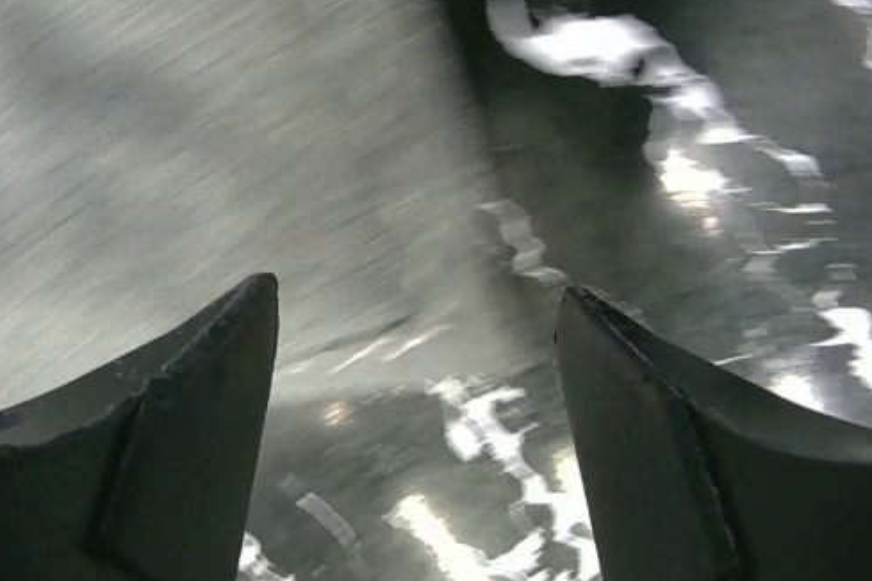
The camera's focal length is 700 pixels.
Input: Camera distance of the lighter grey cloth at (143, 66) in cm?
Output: 18.5
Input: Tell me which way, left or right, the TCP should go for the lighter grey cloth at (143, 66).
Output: left
